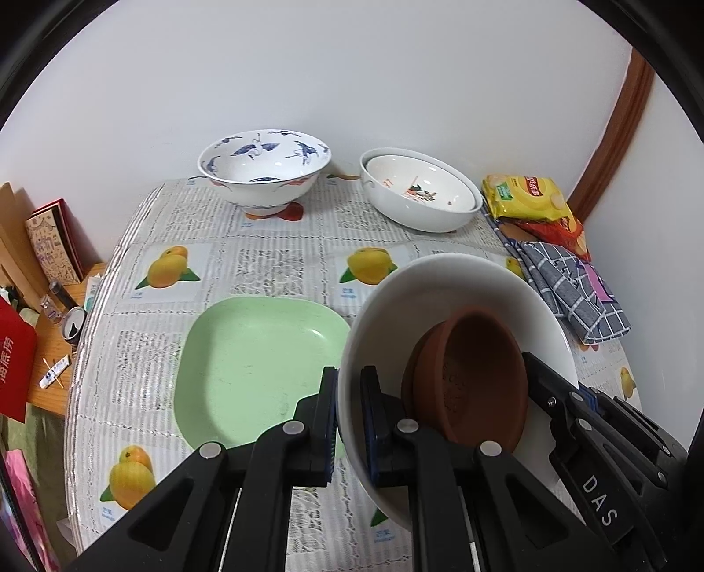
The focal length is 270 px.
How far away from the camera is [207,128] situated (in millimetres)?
333

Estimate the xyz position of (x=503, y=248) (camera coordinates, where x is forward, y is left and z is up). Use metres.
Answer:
(0.414, -0.274, 0.102)

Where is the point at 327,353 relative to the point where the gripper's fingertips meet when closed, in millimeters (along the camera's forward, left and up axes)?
(106, 18, -7)

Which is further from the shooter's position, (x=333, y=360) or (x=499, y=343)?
(x=333, y=360)

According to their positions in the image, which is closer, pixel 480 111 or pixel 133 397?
pixel 133 397

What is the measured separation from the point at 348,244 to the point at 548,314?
0.870ft

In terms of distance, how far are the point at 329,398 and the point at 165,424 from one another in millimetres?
194

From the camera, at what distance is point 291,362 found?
0.228 metres

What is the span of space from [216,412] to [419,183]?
0.458 meters

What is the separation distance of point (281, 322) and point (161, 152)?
0.404 m

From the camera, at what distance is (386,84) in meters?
0.325

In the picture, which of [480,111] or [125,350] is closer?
[125,350]

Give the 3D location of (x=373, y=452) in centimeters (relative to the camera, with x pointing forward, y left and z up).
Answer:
(7.0, -0.7, -4.2)

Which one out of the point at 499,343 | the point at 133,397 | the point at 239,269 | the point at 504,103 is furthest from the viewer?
the point at 504,103

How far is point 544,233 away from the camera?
43.3 centimetres

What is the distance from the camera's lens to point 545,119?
0.356m

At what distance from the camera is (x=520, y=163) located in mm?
454

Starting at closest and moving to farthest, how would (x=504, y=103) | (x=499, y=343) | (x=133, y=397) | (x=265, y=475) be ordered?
(x=265, y=475)
(x=499, y=343)
(x=133, y=397)
(x=504, y=103)

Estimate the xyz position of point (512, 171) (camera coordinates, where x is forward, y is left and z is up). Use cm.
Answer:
(47.2, -37.0, 30.2)

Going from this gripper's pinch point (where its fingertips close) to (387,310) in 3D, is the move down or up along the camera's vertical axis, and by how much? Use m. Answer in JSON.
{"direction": "up", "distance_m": 0.033}

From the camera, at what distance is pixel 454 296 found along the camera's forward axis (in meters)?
0.131

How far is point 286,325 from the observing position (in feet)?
0.793

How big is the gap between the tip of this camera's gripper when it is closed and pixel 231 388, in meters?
0.126

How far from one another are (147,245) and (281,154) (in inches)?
9.75

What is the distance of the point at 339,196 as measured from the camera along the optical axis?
0.411 metres

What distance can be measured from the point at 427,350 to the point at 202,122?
0.473 m

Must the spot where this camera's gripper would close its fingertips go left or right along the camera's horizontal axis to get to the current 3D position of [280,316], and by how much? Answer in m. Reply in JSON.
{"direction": "left", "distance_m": 0.060}
